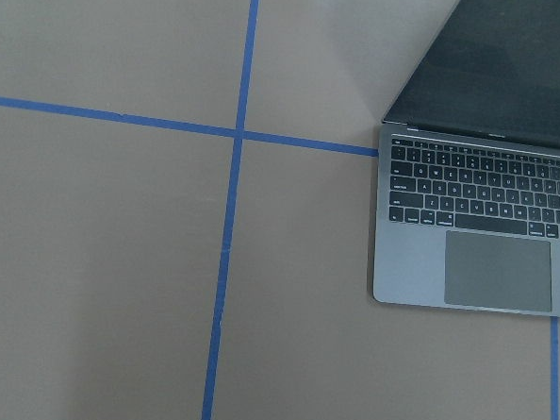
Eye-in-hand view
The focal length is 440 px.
Estimate the camera's range to pixel (39, 256). Answer in cm. Just the number. -> 46.0
Tell me how far it is between pixel (308, 212) and pixel (210, 182). Answer in cm. Just the number. -> 11.8
Along the viewing direction, how far away is pixel (501, 261)? Answer in cm. Just the number. -> 52.1
Tell me the distance between the camera and pixel (275, 89). Answer in cm. Just the number. -> 53.0
What's the depth to pixel (366, 94)? Answer in cm. Just the number. -> 54.5
distance camera pixel (210, 182)
Answer in cm. Just the number. -> 49.9
